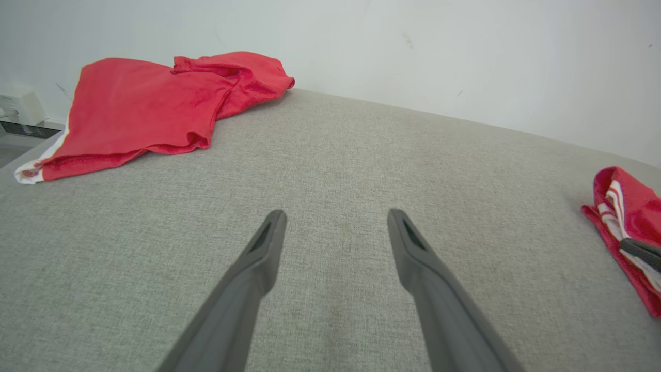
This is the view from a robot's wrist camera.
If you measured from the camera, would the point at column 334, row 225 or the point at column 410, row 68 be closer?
the point at column 334, row 225
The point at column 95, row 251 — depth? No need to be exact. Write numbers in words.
fifteen centimetres
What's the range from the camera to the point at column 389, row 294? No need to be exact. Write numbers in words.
sixteen centimetres
